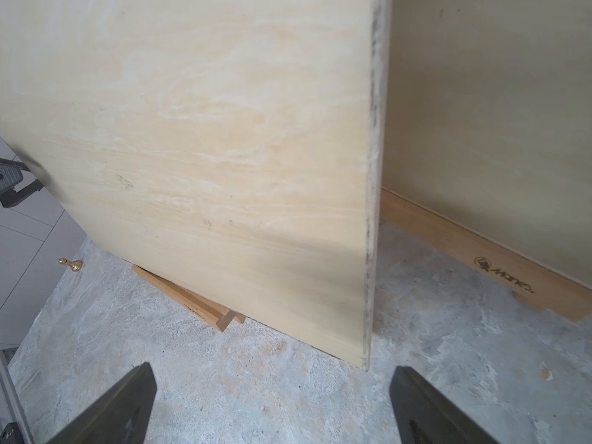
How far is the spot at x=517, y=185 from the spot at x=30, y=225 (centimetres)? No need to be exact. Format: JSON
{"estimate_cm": 85}
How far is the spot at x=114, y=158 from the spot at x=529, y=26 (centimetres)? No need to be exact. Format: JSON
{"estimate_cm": 24}
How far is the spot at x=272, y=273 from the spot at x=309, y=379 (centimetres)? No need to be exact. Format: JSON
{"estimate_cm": 16}
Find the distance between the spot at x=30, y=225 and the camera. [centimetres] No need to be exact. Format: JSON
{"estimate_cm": 53}
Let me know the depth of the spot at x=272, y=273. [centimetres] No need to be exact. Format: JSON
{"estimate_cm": 16}
